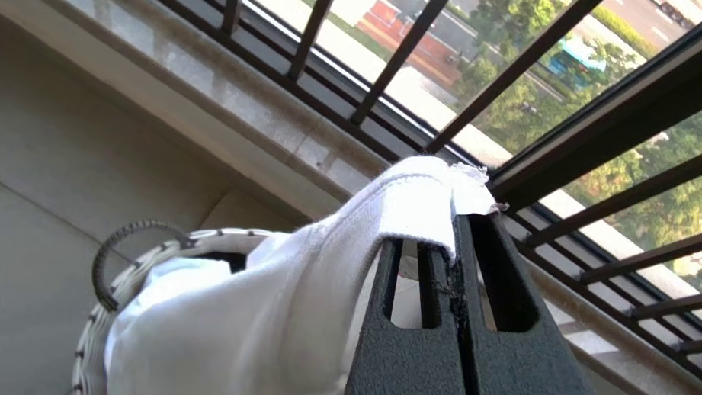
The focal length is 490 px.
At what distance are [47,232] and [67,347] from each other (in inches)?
6.92

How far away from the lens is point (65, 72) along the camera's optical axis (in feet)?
2.722

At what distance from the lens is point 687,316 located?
0.765m

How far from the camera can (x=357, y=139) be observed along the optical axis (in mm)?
692

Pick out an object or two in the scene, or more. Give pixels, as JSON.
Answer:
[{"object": "laundry basket", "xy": [91, 332]}]

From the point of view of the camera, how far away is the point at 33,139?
81.8 centimetres

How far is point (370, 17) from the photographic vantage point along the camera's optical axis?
59.6 cm

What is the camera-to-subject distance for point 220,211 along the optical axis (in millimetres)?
837

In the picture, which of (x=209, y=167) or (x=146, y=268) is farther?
(x=209, y=167)

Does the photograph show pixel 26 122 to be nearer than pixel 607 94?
No

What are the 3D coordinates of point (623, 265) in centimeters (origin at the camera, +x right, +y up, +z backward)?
(41.1, -10.3, -70.0)

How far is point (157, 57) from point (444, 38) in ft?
1.262

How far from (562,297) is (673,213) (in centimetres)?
22.5

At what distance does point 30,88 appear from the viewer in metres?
0.839

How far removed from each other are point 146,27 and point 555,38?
1.744 feet

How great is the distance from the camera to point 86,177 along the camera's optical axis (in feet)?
2.677

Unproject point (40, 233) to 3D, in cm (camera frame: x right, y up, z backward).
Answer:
(-46.8, -5.5, -78.4)
